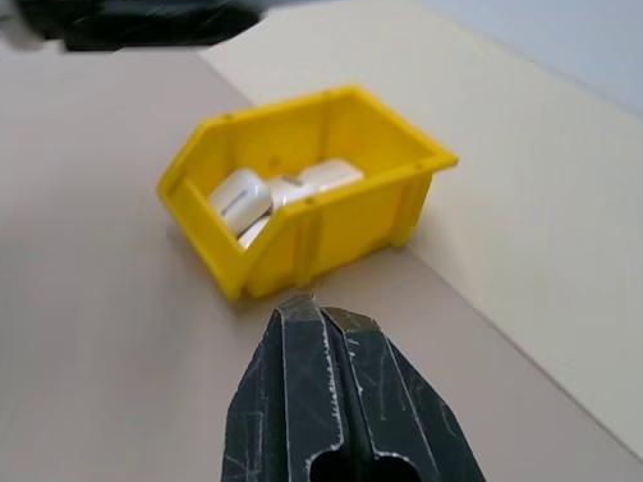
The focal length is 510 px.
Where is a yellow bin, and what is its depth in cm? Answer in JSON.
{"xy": [318, 233], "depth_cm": 30.9}
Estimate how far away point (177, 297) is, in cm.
33.4
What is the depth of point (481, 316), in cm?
34.7
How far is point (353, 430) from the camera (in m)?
0.062
